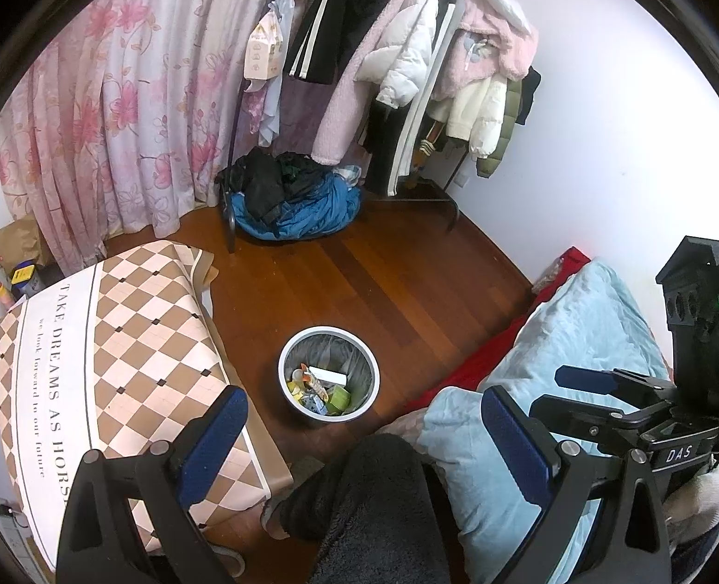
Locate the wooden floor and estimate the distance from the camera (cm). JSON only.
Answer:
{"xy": [370, 277], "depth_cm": 128.7}

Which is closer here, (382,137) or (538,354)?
(538,354)

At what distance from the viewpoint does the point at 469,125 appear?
106.8cm

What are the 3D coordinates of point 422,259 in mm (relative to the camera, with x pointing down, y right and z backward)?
(-178, 338, -1498)

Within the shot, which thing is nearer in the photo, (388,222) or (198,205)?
(198,205)

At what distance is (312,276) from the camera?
118.4 cm

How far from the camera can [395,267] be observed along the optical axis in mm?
1382

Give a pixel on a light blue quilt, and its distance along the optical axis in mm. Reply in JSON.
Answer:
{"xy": [569, 351], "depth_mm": 484}

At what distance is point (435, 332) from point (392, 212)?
0.844m

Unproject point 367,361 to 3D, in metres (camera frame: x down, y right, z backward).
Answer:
(0.179, 0.020, -0.721)

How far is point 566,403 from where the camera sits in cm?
10.8

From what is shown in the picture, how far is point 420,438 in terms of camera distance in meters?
0.416

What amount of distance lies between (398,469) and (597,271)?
3.804 feet

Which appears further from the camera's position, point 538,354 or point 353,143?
point 353,143

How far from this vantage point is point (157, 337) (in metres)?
0.405

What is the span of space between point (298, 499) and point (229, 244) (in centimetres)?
99.1

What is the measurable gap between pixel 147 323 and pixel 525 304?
186.2 centimetres

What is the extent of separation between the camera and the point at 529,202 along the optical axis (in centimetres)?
147.9

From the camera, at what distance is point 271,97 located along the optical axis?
858 millimetres
